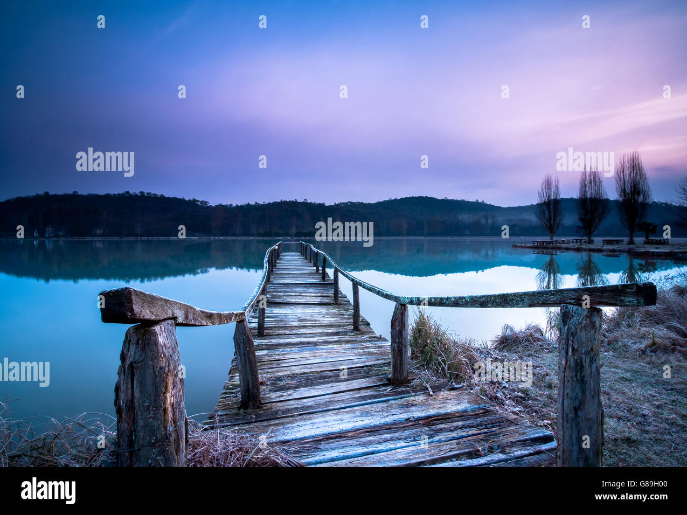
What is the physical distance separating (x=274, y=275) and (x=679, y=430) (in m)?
11.8

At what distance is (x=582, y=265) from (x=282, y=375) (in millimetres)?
28544

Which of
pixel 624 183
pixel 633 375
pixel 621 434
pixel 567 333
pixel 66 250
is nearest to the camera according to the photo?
pixel 567 333

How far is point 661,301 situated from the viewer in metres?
7.79

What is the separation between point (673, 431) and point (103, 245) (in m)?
80.6

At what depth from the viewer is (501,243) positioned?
7829cm

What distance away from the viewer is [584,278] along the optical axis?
59.6 feet

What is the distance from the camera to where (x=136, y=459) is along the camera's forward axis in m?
1.45

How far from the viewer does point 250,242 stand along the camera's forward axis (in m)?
74.6

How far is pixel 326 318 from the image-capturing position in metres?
6.89

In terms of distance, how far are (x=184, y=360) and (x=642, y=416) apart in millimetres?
8667

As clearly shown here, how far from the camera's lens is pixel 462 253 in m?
46.5

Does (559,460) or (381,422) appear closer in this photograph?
(559,460)

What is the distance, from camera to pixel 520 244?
69.0 m

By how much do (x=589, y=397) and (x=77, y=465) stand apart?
2.64 meters

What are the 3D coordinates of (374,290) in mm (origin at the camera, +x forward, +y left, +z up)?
(4850, -459, -483)

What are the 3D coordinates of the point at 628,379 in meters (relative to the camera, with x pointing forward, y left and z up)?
(4.77, -4.12, -1.77)

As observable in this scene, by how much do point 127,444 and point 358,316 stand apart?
4.75 meters

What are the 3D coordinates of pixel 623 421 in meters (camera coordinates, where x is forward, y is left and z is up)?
(3.58, -3.04, -1.79)

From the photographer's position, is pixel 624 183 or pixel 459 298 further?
pixel 624 183

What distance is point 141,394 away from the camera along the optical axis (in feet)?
4.72

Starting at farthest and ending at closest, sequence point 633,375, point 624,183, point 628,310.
point 624,183
point 628,310
point 633,375
